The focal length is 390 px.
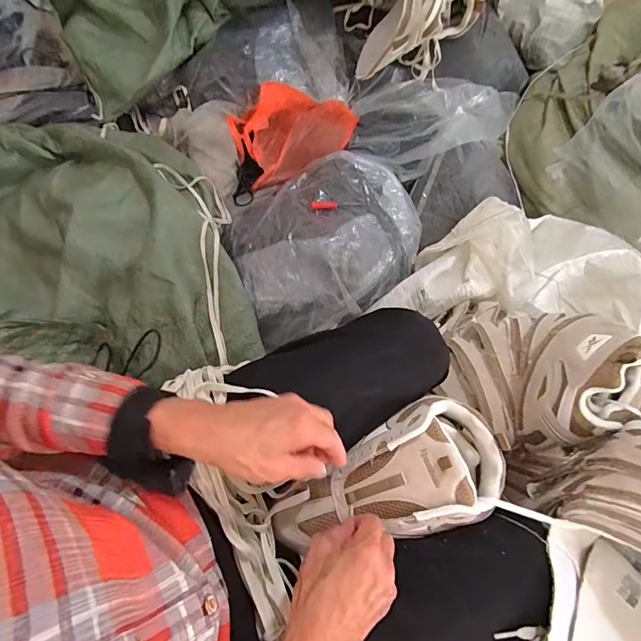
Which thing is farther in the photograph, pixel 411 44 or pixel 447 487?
pixel 411 44

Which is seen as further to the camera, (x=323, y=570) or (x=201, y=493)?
(x=201, y=493)

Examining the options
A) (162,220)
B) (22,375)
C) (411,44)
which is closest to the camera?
(22,375)

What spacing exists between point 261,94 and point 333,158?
20.7 cm

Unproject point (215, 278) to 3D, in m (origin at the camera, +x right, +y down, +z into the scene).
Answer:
(-0.180, -0.072, 0.668)

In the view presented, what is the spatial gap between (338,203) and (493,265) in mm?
312

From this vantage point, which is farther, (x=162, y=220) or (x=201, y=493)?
(x=162, y=220)

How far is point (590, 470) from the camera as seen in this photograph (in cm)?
39.3

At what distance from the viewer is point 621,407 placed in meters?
0.403

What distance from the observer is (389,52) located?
0.773 meters

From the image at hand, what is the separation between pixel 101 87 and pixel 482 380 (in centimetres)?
106.4

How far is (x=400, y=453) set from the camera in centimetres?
38.0

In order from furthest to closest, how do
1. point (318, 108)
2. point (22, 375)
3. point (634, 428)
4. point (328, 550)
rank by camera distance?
point (318, 108) > point (634, 428) > point (328, 550) > point (22, 375)

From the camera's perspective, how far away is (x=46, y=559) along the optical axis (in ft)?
0.588

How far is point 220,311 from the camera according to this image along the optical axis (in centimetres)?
65.3

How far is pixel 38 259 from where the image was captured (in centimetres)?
80.9

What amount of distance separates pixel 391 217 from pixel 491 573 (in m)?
0.581

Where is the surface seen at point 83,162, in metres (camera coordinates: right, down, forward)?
(-0.456, -0.305, 0.754)

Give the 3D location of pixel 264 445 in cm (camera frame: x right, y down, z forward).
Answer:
(-4.2, 9.3, 29.0)

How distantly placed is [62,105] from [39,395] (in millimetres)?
874

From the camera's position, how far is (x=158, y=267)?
0.689m

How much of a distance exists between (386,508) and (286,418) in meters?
0.153

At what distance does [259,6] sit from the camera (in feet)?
3.086
